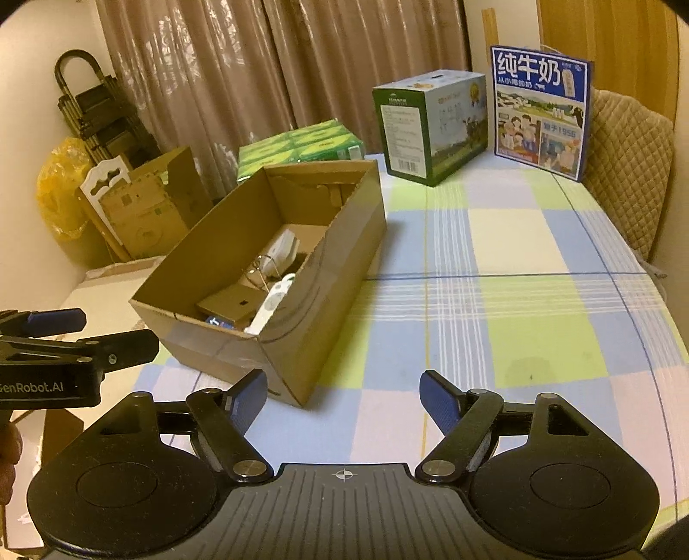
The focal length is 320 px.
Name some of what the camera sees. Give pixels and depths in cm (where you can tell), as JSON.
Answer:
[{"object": "box", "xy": [302, 310], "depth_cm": 30.8}, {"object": "remote", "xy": [269, 308]}]

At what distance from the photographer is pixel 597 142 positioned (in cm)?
53.8

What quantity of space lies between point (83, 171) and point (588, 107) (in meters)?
1.792

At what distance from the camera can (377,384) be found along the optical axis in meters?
0.344

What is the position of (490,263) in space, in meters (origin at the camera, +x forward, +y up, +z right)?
(0.437, 0.050, 0.214)

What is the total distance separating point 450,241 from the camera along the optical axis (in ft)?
1.597

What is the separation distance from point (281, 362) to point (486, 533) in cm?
26.1

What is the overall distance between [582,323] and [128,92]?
231.5cm

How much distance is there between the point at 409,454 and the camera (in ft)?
0.923

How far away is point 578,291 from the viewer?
0.363m

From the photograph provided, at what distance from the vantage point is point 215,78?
1301mm

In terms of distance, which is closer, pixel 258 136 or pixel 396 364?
pixel 396 364

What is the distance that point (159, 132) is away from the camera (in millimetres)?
1547

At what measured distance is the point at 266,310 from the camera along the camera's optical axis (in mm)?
386

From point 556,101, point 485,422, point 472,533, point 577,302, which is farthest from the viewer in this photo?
point 556,101

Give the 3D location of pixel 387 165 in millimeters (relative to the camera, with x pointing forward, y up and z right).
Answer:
(660, 289, 95)

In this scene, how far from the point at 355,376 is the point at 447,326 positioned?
127mm

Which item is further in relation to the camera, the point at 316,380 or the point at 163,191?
the point at 163,191
